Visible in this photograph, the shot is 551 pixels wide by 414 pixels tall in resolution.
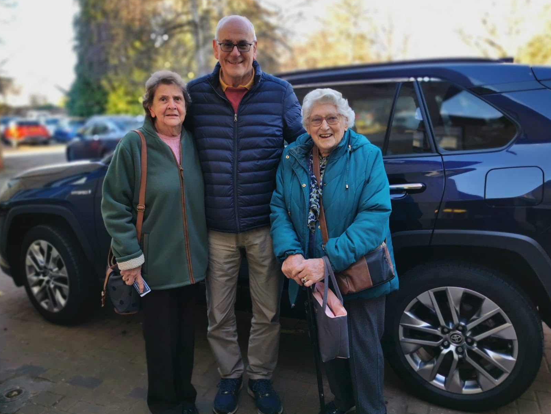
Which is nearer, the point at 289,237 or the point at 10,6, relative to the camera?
the point at 289,237

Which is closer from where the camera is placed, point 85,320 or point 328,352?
point 328,352

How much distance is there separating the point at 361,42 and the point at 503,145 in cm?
2240

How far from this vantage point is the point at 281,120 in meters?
2.44

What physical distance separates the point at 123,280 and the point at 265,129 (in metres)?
1.03

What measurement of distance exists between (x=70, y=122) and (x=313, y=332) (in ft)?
104

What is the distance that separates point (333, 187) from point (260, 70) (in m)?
0.76

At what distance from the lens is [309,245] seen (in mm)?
2195

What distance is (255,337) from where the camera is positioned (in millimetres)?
2639

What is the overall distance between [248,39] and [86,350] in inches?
96.3

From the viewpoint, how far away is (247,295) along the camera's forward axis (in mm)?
2811

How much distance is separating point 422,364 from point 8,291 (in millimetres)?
3950

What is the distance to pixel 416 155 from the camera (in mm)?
2551

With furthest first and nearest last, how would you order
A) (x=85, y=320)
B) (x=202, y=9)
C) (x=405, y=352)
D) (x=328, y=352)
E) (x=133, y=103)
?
(x=133, y=103), (x=202, y=9), (x=85, y=320), (x=405, y=352), (x=328, y=352)

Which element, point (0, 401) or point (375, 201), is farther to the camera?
point (0, 401)

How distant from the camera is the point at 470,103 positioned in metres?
4.34

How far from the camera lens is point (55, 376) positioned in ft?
9.89

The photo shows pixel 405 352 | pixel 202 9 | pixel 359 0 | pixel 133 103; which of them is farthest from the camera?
pixel 133 103

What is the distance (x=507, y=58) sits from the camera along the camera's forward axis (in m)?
2.96

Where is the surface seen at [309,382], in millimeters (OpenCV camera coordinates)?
(210, 1082, 2887)

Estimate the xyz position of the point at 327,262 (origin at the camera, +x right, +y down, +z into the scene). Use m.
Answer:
(0.23, 0.24, 2.06)

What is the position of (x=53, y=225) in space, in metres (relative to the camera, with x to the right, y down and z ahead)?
(-1.69, 0.14, 3.55)

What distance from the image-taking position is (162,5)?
18226mm
